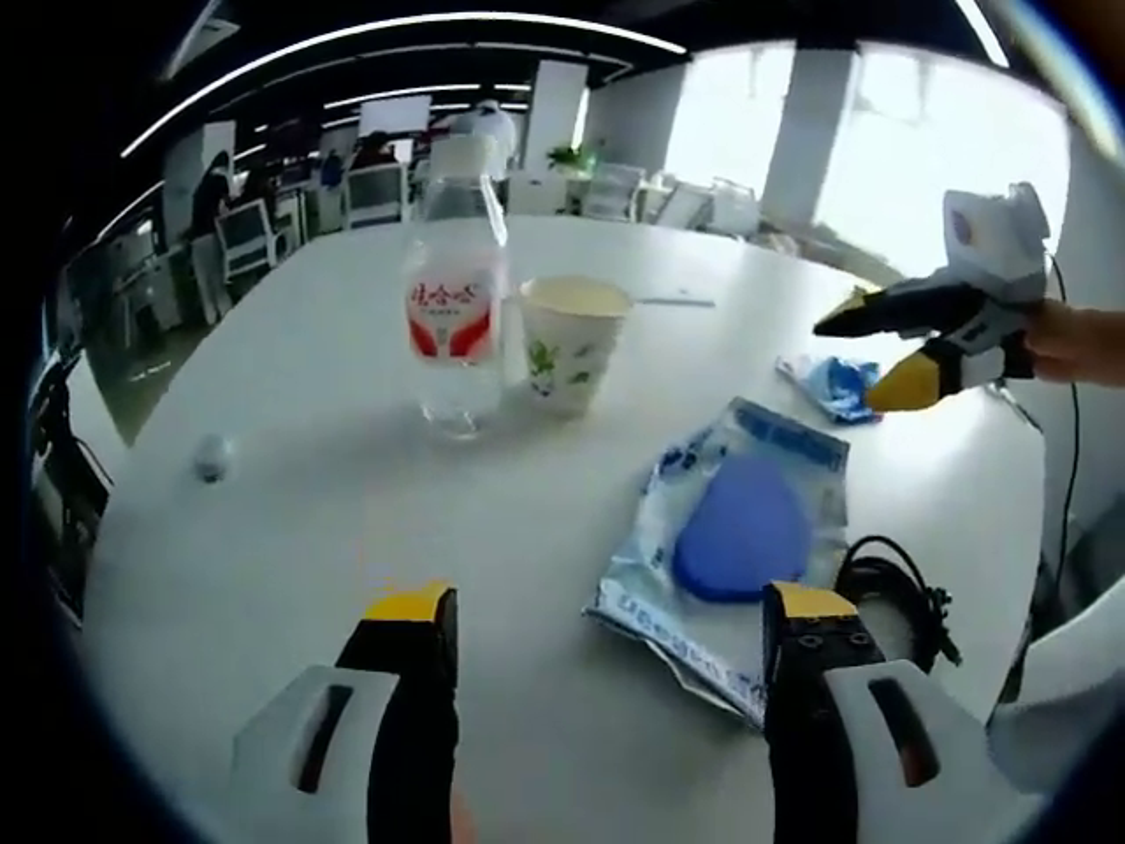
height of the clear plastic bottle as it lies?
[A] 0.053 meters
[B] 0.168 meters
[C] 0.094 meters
[B] 0.168 meters
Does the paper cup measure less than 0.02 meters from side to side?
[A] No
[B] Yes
[A] No
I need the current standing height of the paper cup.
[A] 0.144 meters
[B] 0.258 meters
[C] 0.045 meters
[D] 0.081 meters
[D] 0.081 meters
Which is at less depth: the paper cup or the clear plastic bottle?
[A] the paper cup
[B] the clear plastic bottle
[B] the clear plastic bottle
